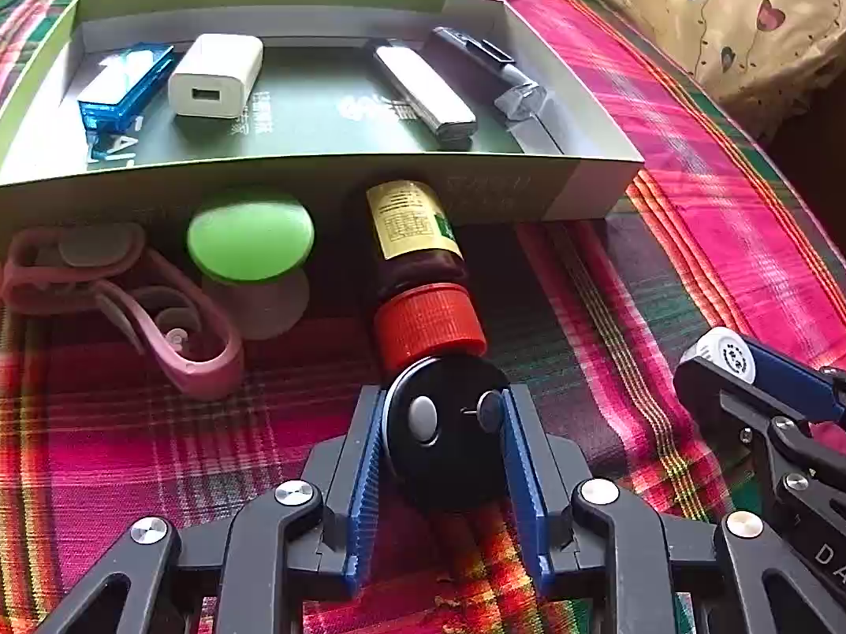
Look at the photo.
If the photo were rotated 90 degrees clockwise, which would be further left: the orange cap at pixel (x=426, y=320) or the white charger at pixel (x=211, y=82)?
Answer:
the orange cap
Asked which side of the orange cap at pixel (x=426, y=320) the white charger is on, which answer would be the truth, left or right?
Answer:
left
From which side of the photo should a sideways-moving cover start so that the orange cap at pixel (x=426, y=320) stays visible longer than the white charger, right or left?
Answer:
left
